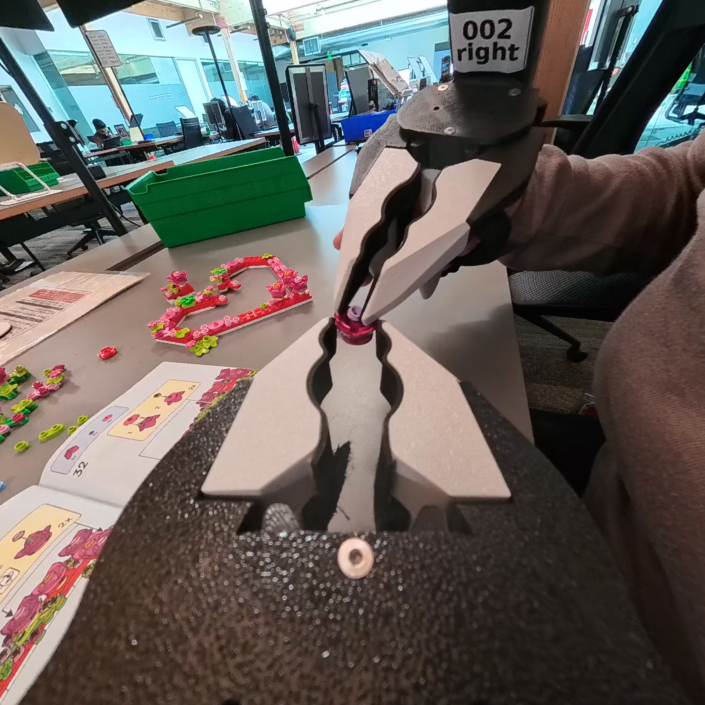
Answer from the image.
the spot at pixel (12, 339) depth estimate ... 13.9 inches
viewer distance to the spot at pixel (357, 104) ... 91.1 inches
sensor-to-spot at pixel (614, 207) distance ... 8.5 inches
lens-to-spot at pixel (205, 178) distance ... 19.1 inches
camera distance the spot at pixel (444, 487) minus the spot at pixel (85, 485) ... -4.9 inches
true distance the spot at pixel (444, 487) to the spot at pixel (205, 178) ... 23.1 inches
